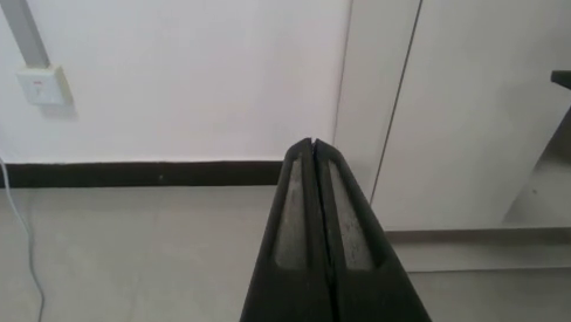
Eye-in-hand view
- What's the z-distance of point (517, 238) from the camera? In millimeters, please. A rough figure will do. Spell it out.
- seven hundred nine millimetres
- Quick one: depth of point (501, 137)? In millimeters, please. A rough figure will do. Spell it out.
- four hundred seventy-four millimetres
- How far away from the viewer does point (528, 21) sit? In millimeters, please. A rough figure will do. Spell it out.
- three hundred eighty-two millimetres
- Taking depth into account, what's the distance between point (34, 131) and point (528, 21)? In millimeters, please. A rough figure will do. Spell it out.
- seven hundred forty-nine millimetres
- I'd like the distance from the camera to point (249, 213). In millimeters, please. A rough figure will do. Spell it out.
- seven hundred twenty millimetres
